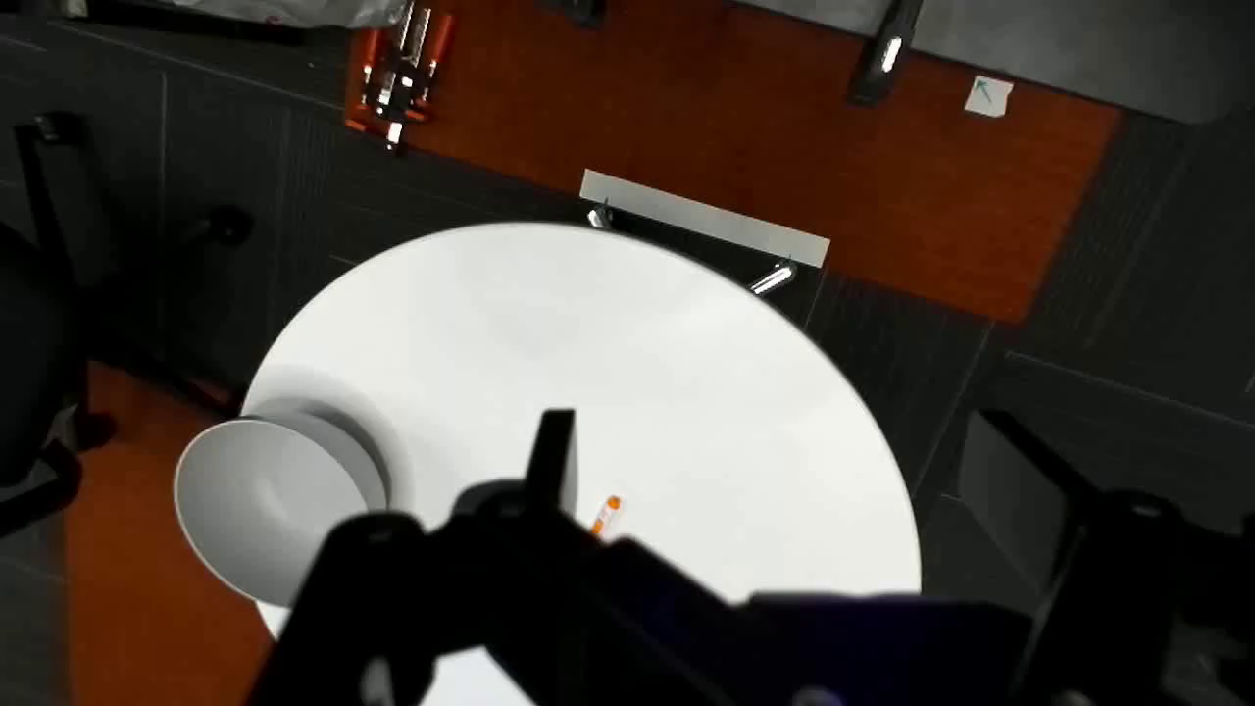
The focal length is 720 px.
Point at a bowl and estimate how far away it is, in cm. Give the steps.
Location: (265, 505)
Edge pixels: (204, 563), (315, 443)
Apparent size = sqrt((315 - 204)^2 + (563 - 443)^2) = 163 px
Physical size ≈ 12.8 cm
Distance from the camera = focal length * physical size / apparent size = 720 * 12.8 / 163 = 56.5 cm
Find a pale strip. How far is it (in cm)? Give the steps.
Location: (707, 219)
Edge pixels: (580, 183), (825, 254)
Apparent size = sqrt((825 - 580)^2 + (254 - 183)^2) = 255 px
Physical size ≈ 45.8 cm
Distance from the camera = focal length * physical size / apparent size = 720 * 45.8 / 255 = 129.3 cm
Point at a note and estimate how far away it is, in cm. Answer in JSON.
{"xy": [989, 96], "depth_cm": 117.0}
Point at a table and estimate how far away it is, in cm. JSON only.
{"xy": [736, 440], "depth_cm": 55.3}
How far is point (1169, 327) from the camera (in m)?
1.26
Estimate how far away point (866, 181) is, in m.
1.25
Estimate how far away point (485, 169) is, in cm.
135.2
